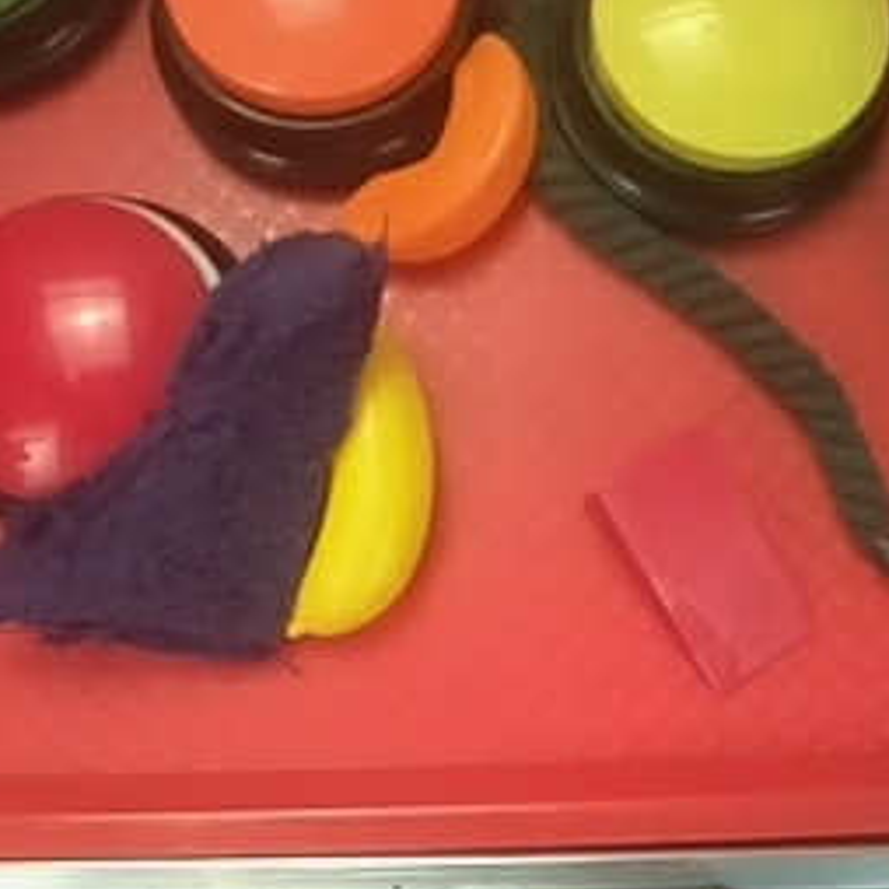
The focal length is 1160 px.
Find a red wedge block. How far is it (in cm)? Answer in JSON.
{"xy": [705, 547], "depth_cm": 27.9}
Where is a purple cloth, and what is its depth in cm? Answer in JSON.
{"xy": [187, 484], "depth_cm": 24.9}
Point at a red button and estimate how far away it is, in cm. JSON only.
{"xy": [61, 344], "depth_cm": 25.3}
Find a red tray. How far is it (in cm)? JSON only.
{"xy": [488, 771], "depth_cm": 28.9}
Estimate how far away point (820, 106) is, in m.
0.27
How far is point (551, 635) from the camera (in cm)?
29.0
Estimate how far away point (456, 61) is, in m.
0.27
